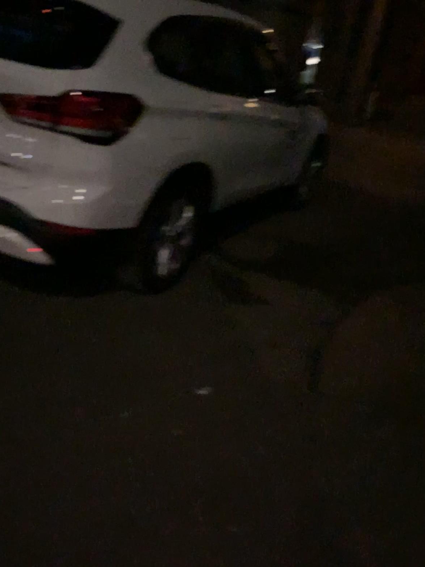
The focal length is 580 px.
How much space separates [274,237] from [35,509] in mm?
3059

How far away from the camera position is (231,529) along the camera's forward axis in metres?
1.79

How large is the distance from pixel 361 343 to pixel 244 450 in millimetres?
1205

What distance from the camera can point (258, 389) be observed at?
2519 mm

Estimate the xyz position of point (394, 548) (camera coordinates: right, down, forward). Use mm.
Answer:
(572, 831, 1855)

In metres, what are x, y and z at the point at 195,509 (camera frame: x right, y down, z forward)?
(-0.05, 0.70, 1.83)

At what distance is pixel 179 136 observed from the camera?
277 centimetres

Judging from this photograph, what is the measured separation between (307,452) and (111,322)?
1123 millimetres

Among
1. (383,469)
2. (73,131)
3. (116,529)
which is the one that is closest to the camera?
(116,529)

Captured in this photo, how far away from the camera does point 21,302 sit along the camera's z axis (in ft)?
9.13

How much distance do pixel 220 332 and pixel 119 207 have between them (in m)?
0.82

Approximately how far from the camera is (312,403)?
2.50 meters

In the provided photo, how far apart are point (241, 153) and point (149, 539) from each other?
2.30 m

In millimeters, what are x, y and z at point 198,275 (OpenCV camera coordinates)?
(-86, -48, 3534)

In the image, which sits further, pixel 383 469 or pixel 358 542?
pixel 383 469

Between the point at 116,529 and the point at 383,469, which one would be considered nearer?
the point at 116,529

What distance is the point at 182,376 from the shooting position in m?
2.50

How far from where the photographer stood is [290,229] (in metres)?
4.69

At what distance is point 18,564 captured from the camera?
155cm

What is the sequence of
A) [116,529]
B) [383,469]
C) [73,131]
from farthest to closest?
[73,131]
[383,469]
[116,529]

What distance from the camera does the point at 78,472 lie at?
188cm

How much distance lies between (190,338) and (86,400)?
0.73 m
